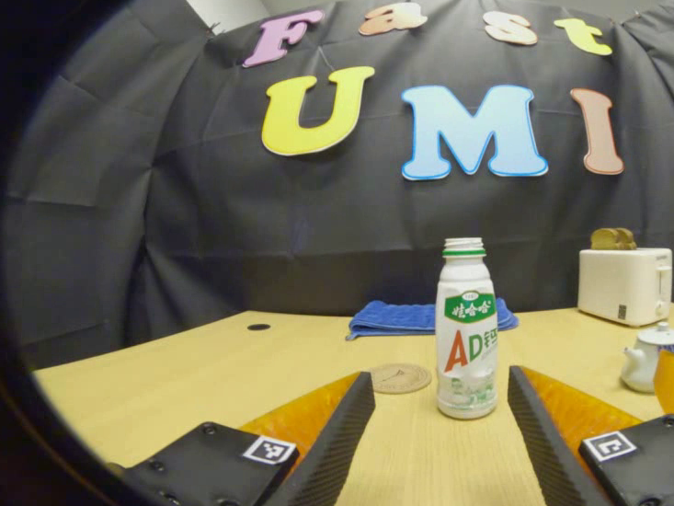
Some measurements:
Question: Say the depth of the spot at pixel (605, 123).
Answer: 492mm

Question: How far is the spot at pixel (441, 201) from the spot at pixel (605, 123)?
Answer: 583mm

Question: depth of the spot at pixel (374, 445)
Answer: 233mm

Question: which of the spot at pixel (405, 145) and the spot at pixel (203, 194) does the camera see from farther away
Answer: the spot at pixel (203, 194)

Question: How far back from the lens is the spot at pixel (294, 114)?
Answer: 782mm

